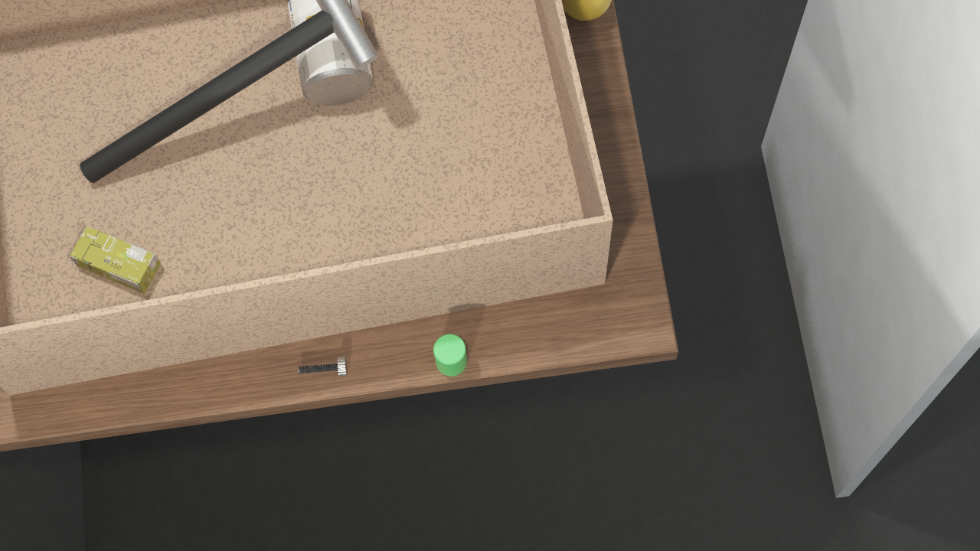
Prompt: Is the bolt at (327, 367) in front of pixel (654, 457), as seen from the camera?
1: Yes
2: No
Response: 1

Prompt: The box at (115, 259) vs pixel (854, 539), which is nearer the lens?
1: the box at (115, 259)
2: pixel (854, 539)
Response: 1

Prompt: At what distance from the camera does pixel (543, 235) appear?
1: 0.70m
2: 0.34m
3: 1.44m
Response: 3

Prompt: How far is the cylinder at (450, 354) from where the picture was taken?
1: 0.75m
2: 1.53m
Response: 2

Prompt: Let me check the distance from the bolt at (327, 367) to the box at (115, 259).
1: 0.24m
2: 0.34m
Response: 1

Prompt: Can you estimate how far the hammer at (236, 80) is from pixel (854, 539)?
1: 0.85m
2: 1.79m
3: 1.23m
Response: 3

